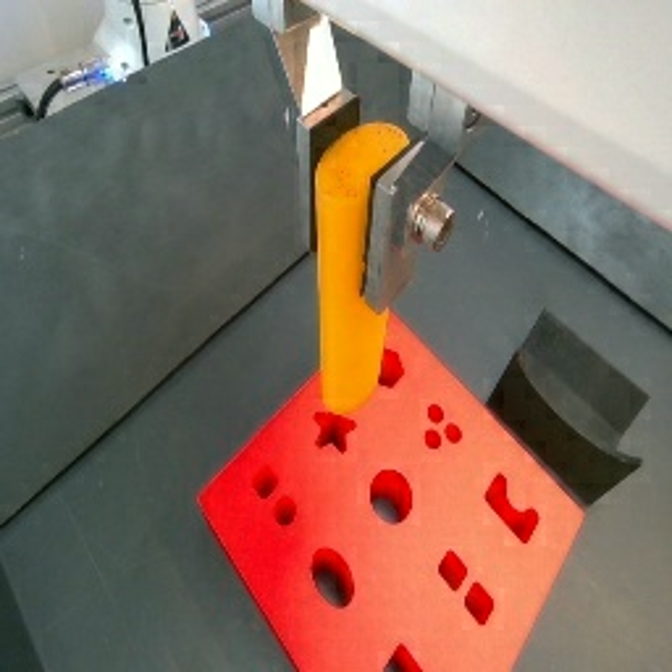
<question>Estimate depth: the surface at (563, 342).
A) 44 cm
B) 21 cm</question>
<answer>A) 44 cm</answer>
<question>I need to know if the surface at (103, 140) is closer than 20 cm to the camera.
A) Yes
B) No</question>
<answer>B) No</answer>
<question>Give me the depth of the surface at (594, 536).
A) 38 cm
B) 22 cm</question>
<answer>A) 38 cm</answer>
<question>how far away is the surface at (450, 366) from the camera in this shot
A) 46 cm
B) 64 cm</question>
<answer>A) 46 cm</answer>
